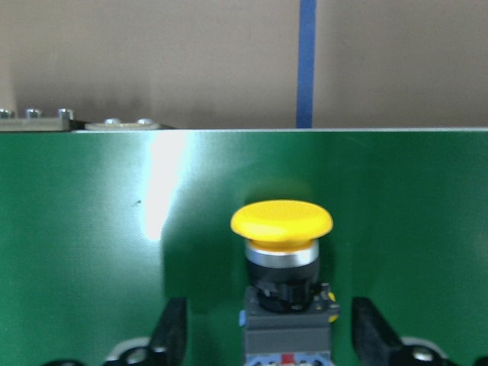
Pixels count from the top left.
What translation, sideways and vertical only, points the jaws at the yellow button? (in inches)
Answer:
Move 0.0 inches to the right and 1.8 inches up to align with the yellow button.
